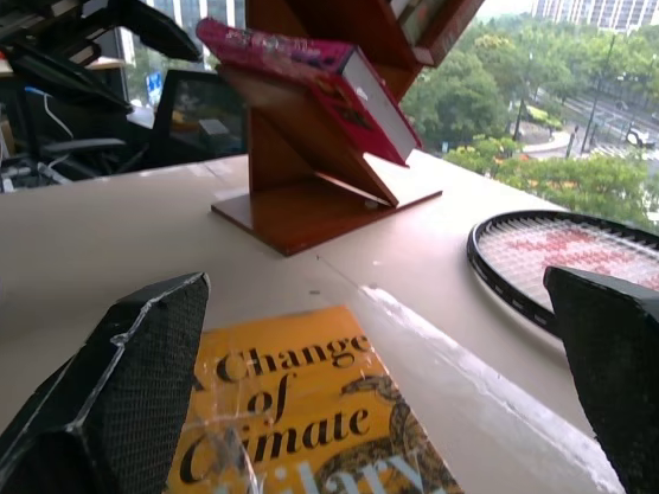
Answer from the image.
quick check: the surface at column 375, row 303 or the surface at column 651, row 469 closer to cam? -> the surface at column 651, row 469
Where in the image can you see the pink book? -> column 317, row 74
